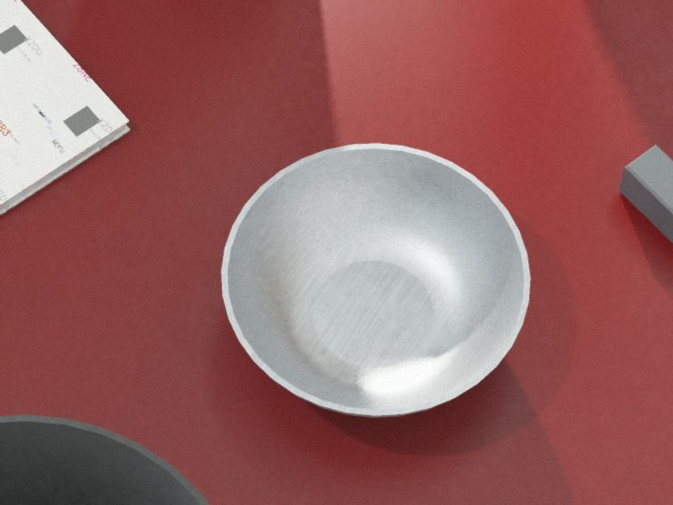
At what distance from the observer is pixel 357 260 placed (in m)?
1.03

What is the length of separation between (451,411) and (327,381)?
0.06m

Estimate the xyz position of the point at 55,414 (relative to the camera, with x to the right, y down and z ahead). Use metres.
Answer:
(-0.138, 0.079, 0.995)

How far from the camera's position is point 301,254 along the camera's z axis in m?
1.03

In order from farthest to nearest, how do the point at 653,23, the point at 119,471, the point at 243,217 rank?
the point at 653,23, the point at 243,217, the point at 119,471

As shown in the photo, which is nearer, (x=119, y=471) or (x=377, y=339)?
(x=119, y=471)

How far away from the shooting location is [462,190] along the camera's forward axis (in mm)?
1018

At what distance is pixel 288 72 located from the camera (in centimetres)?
109.5

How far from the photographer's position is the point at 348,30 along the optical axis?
110.9 centimetres

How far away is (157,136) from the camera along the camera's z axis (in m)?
1.07

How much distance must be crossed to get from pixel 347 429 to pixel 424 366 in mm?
50

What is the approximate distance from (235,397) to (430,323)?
0.10 meters

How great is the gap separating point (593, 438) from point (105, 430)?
258mm

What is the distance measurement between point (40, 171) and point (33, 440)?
0.687 feet

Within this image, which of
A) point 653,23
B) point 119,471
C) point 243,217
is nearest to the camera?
point 119,471

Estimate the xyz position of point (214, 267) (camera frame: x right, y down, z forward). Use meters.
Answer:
(-0.062, 0.008, 1.037)

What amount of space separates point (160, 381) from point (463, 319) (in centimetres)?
15.4

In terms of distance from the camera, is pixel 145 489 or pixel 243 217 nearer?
pixel 145 489

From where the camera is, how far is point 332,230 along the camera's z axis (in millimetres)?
1036

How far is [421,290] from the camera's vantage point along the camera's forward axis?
1027 millimetres

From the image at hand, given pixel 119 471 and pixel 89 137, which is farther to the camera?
pixel 89 137

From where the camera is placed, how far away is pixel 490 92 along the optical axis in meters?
1.09

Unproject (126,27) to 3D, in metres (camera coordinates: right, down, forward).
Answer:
(-0.114, -0.123, 1.108)
